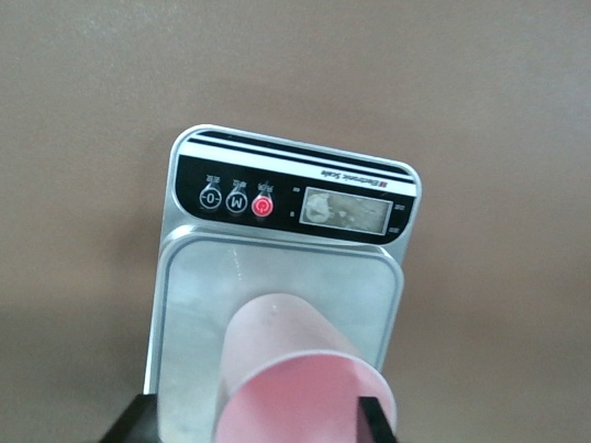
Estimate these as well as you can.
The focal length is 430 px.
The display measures 0.02 m across.
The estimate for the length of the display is 0.05 m.
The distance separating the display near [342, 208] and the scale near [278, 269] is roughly 0.05 m.
